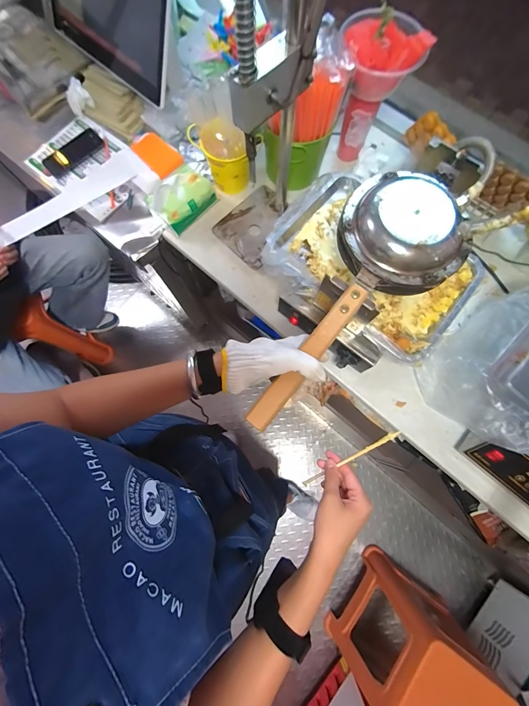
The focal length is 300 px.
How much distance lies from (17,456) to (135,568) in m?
0.124

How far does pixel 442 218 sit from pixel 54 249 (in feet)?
3.439

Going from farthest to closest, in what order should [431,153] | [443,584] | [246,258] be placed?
[443,584]
[246,258]
[431,153]

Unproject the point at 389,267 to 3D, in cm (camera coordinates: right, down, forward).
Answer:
(18.1, -12.3, 43.1)

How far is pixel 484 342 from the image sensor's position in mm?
549

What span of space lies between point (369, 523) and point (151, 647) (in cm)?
132.7

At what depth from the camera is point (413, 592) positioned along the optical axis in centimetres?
103.1

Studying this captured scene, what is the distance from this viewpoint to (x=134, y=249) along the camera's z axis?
28.99 inches

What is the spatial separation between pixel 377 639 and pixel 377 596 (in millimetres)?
136

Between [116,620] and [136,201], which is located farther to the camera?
[136,201]

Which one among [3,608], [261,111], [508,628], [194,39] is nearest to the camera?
[3,608]

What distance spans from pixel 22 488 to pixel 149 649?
0.459 feet

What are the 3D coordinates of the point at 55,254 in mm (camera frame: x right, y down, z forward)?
(-655, -307, 933)

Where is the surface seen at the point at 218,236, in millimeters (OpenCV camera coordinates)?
(-107, -268, 687)

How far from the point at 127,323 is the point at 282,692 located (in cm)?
168.3

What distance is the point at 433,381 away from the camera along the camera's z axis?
0.629 m

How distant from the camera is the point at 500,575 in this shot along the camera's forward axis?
3.905 feet

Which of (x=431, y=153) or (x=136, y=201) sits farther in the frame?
(x=136, y=201)

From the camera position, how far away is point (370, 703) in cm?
84.3

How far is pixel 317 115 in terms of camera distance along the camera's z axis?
0.548 m

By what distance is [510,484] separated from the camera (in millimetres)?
546

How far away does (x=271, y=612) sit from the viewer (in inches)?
13.30

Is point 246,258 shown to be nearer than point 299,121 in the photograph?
No
